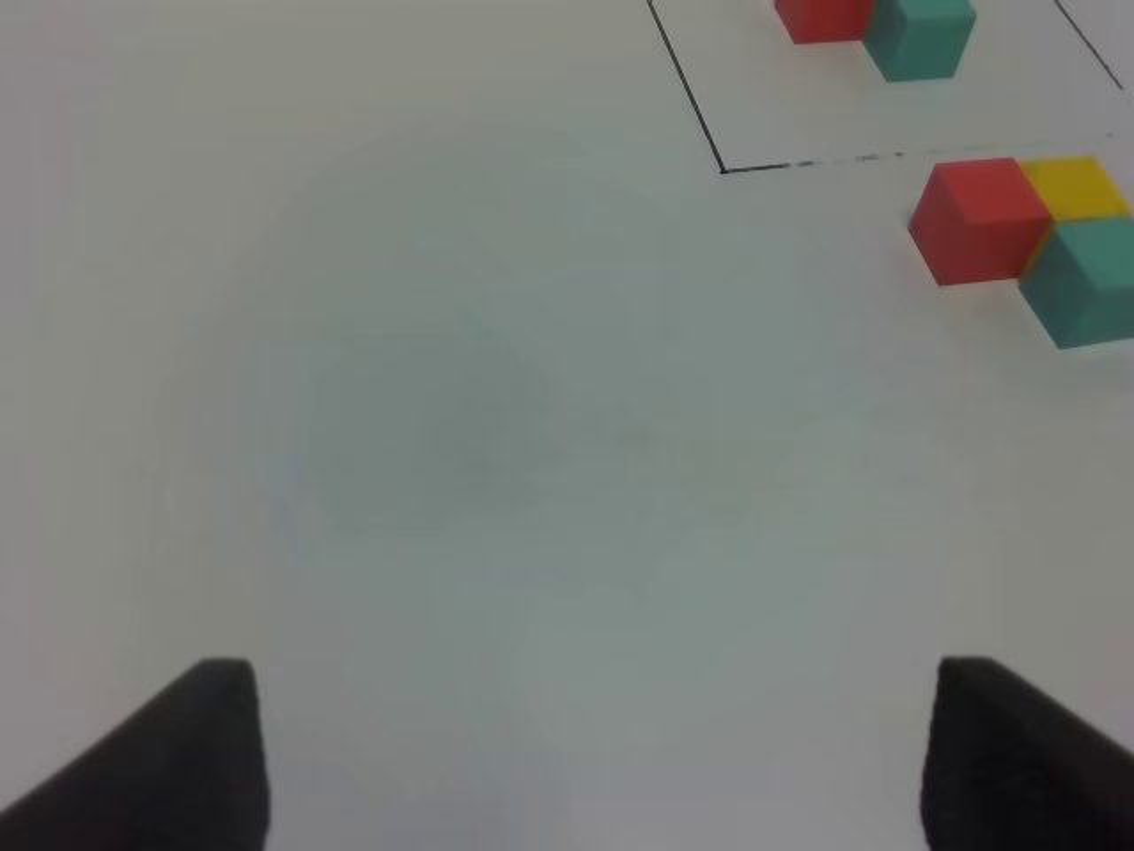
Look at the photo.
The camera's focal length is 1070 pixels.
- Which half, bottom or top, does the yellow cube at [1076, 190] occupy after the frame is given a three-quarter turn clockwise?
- top
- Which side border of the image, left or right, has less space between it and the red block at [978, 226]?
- right
